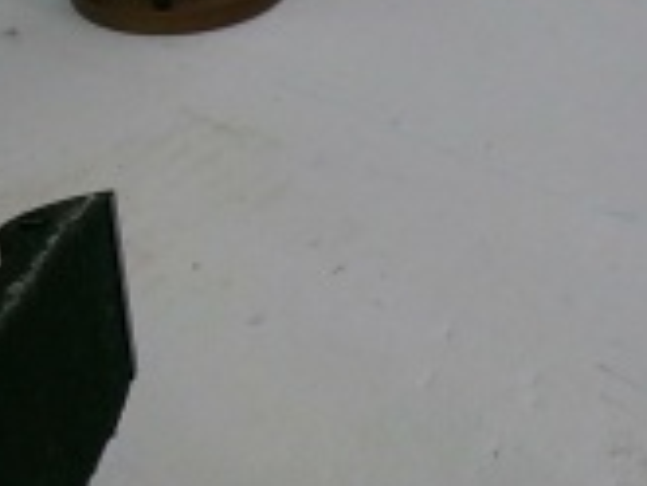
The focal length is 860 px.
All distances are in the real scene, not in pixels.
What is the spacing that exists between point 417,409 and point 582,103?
17.1 cm

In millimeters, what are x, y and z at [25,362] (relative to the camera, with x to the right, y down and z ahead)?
(-28, 12, 83)

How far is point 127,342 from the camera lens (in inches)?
4.61

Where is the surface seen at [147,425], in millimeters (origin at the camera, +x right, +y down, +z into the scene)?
(-45, 47, 220)

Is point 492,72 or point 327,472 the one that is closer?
point 327,472

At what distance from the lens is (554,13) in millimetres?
399

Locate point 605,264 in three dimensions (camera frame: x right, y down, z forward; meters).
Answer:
(0.088, 0.007, 0.263)

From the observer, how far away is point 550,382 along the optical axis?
0.741ft

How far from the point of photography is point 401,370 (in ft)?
0.759

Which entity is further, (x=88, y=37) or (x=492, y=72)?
(x=88, y=37)

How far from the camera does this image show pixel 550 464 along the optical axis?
20.6cm

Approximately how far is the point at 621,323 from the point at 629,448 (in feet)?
0.149

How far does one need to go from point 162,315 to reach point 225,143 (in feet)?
0.299

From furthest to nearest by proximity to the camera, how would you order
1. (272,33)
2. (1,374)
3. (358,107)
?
(272,33) → (358,107) → (1,374)

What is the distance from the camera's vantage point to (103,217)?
110mm

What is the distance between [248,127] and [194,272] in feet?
0.277

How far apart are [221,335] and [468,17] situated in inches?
8.74

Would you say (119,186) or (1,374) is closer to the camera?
(1,374)

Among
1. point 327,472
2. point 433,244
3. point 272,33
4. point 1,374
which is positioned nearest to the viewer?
point 1,374

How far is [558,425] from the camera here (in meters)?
0.215

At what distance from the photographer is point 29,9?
0.416 m

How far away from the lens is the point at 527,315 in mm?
247

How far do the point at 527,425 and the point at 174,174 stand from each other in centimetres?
15.6
